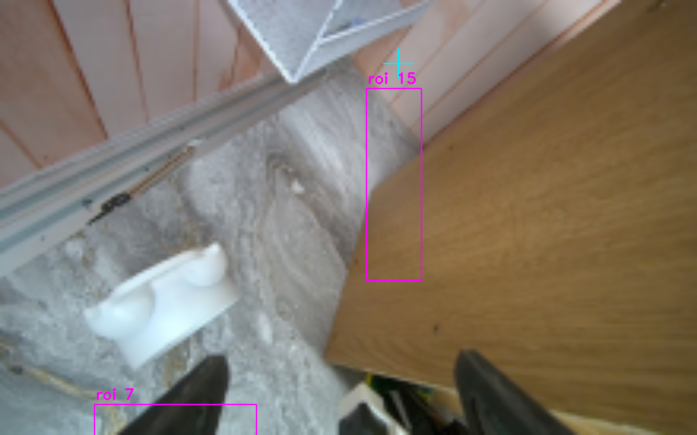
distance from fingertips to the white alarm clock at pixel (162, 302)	14 centimetres
